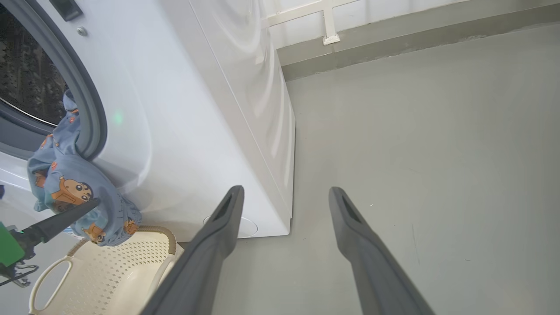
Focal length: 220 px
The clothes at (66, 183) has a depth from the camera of 28.2 centimetres.
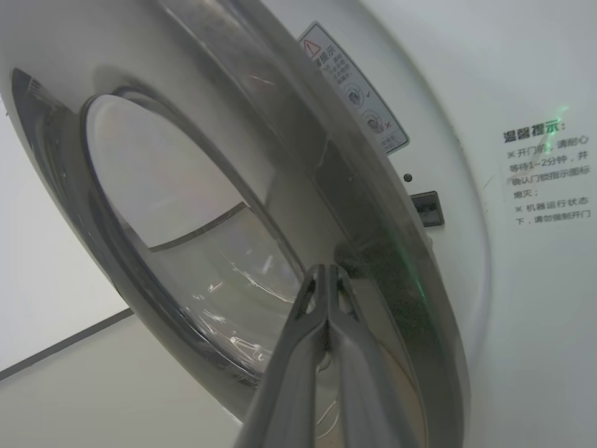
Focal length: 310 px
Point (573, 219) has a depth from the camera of 11.8 centimetres.
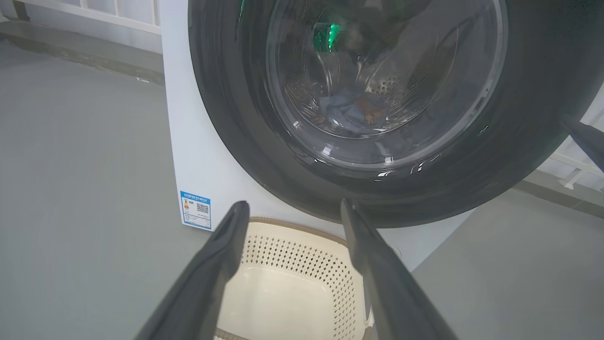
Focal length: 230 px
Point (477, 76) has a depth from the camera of 29.5 centimetres.
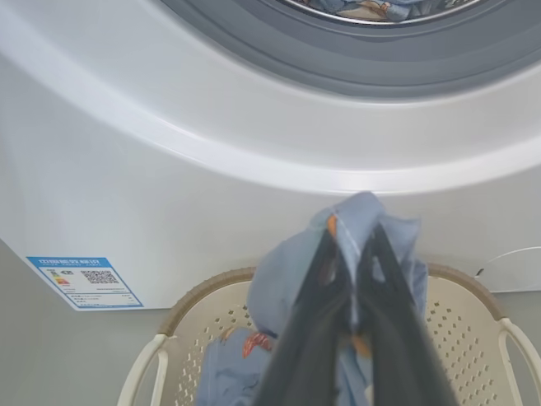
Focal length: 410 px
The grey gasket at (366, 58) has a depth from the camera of 23.4 centimetres.
